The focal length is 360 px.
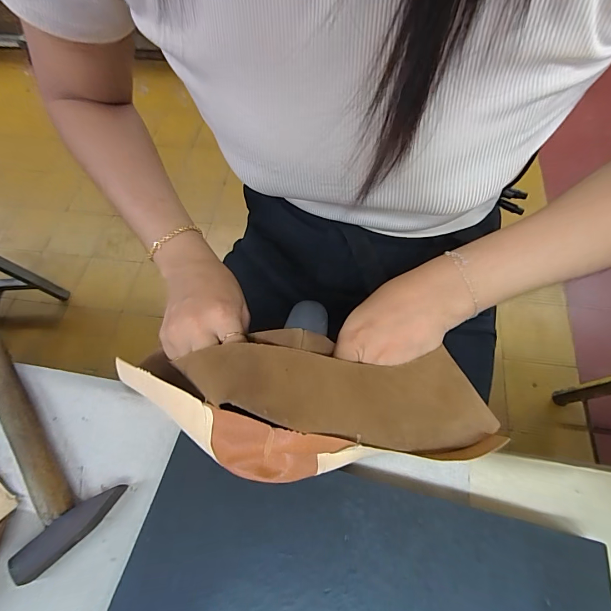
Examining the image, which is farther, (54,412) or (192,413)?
(54,412)

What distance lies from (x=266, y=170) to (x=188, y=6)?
0.320ft

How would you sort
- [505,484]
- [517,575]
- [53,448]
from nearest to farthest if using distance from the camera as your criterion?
[517,575] < [505,484] < [53,448]

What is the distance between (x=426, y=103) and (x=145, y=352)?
3.536 ft

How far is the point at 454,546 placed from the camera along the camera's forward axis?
238mm

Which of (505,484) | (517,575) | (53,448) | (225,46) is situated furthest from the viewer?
(53,448)

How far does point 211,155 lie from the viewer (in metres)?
1.40

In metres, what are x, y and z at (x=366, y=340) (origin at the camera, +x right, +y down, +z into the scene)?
(0.045, 0.025, 0.265)

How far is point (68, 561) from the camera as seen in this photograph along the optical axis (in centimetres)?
26.4

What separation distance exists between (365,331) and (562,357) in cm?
101.4

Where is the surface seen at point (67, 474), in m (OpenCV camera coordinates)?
(-0.190, 0.134, 0.288)

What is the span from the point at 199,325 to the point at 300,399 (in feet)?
0.34

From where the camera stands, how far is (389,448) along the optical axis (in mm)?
226

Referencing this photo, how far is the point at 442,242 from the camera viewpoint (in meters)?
0.36

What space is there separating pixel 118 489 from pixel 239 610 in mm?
123

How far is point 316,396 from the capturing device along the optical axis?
0.782 ft

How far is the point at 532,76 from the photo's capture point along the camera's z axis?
0.17m

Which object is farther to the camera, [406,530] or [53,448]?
[53,448]

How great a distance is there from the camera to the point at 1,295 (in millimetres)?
1141

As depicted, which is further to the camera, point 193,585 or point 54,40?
point 54,40

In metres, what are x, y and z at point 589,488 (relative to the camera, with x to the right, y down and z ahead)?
(0.203, 0.131, 0.259)

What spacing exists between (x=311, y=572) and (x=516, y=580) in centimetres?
12.9

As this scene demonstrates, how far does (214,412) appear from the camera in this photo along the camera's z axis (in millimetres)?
242
